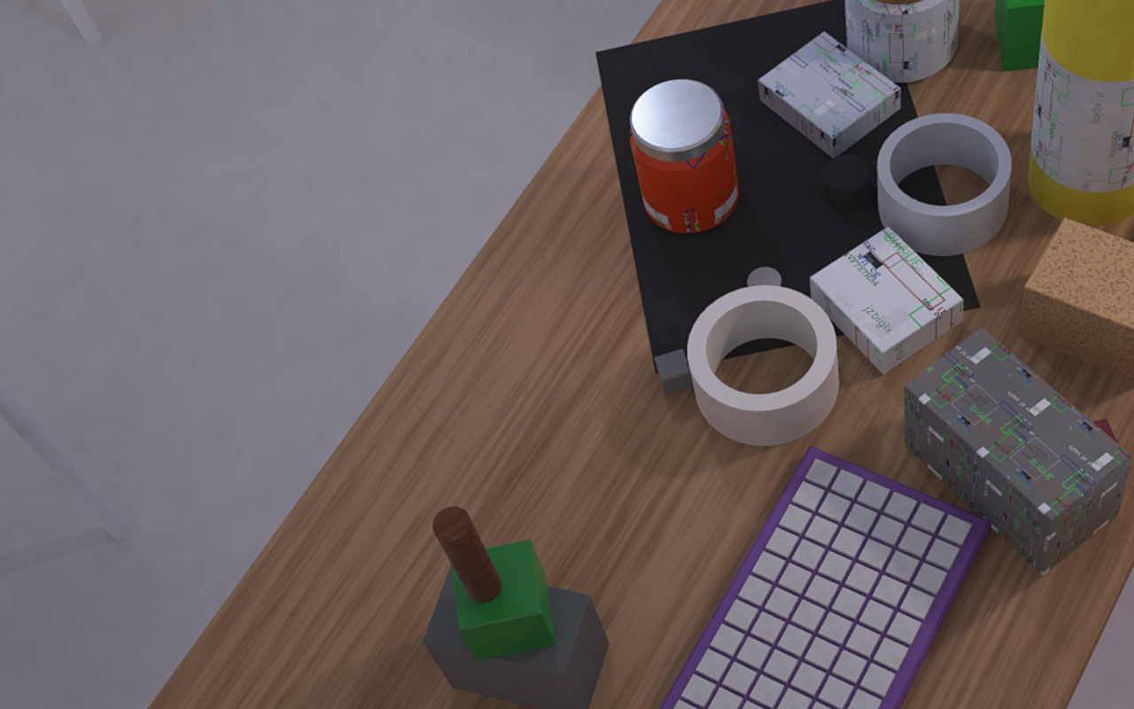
nearer to lens (the box near (1014, 449) / the coin near (764, 277)):
box
the cube near (511, 609) depth estimate (centimeters):
95
Euclidean distance the point at (568, 405) to the box near (1014, 449) (centimeters):
32
estimated 3D distance, the coin near (764, 277) to the point at (325, 494) (centimeters):
35
closer: the point at (730, 406) or the point at (1122, 602):
point at (730, 406)
the point at (959, 348) depth (from camera) (centimeters):
105
camera depth of the point at (694, 211) (centimeters):
120
